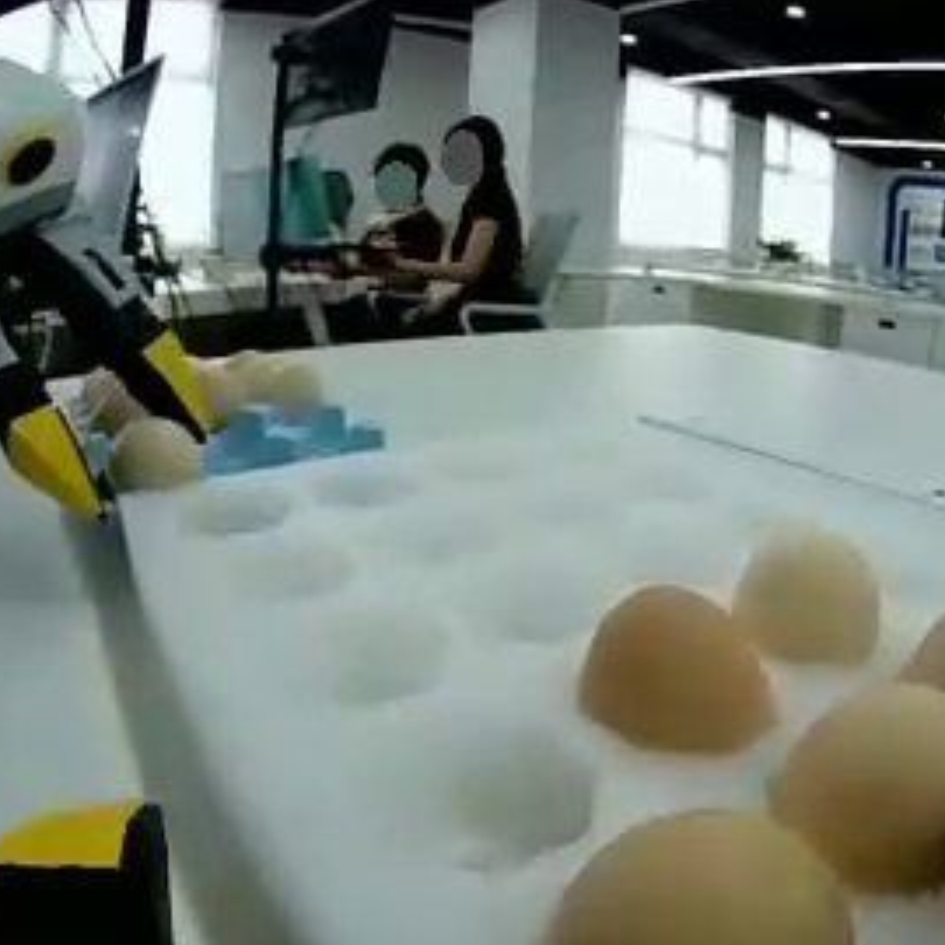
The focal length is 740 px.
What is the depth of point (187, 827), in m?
0.139
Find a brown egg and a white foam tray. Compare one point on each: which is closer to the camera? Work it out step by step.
Brown egg: at (670, 677), depth ≈ 14.4 cm
White foam tray: at (372, 624), depth ≈ 18.2 cm
Depths: 14.4 < 18.2
Answer: brown egg
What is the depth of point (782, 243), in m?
5.815
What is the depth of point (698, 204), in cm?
572.2
